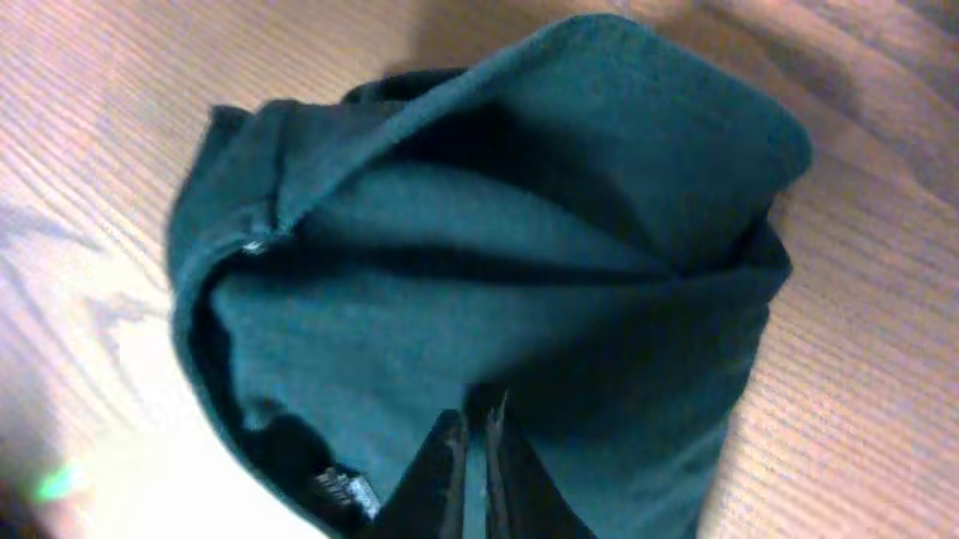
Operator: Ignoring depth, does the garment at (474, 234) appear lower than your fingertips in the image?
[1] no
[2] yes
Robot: 1
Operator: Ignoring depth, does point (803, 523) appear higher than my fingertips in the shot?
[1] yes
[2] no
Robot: 2
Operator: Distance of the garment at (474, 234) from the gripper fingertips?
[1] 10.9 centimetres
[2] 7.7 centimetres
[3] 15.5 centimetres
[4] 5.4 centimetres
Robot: 4
